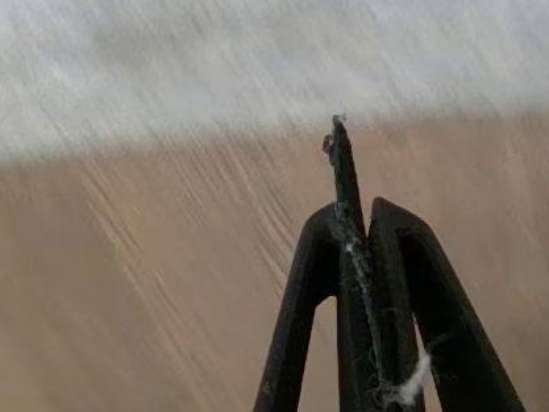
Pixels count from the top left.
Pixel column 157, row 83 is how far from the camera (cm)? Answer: 46.5cm.
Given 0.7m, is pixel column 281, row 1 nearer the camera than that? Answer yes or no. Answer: Yes.
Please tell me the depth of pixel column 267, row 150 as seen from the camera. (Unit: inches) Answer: 19.4in.
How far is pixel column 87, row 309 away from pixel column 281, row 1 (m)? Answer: 0.298m.
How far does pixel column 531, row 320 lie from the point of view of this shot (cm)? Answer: 54.0cm.
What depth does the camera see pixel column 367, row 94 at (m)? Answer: 0.443m.
